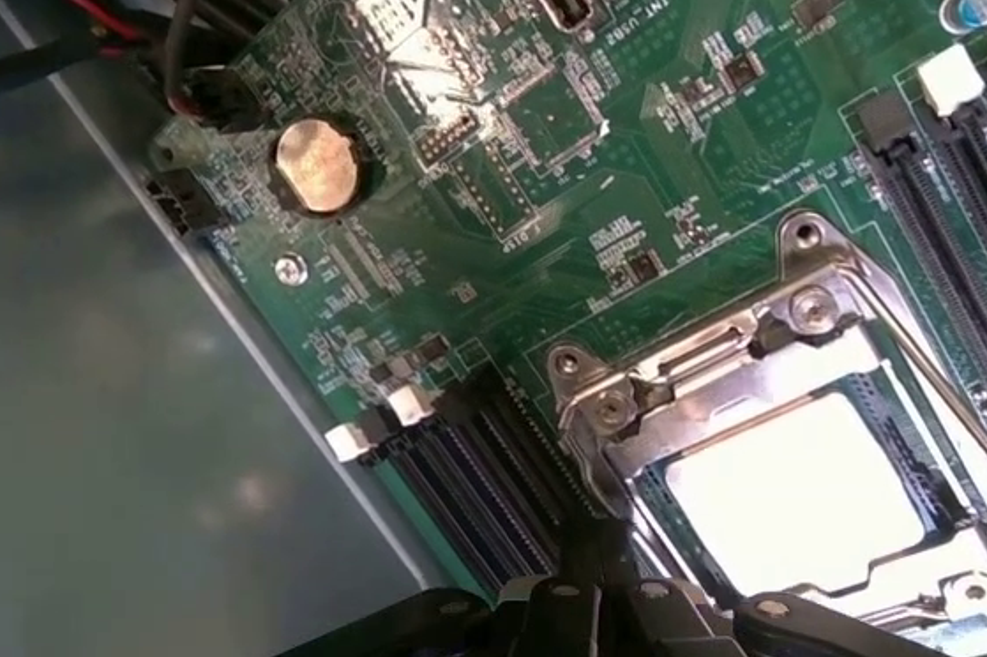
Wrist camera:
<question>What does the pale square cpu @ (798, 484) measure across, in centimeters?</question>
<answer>around 4.2 cm</answer>
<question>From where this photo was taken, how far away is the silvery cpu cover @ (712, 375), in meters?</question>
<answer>around 0.140 m</answer>
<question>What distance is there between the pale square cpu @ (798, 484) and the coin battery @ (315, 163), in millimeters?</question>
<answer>around 122 mm</answer>
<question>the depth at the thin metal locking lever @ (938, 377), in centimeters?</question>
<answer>around 11.7 cm</answer>
